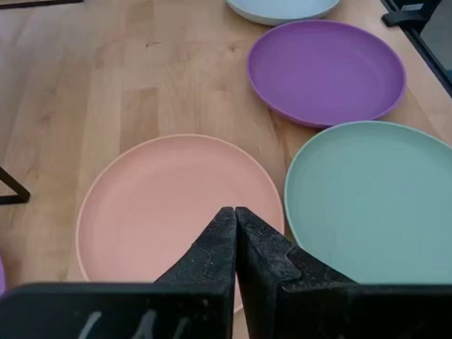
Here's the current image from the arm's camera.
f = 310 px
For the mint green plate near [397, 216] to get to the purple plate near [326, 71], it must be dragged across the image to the left.
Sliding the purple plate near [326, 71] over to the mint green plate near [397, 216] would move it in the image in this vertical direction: down.
